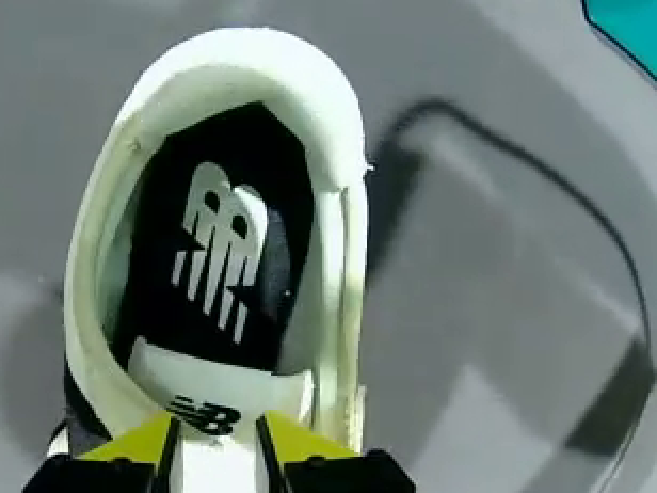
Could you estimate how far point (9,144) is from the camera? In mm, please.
approximately 156 millimetres
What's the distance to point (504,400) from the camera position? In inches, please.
approximately 10.4 inches
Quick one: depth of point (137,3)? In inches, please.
approximately 6.7 inches
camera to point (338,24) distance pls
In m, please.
approximately 0.205 metres
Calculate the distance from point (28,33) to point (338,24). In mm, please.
approximately 147 millimetres
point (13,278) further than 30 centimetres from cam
no
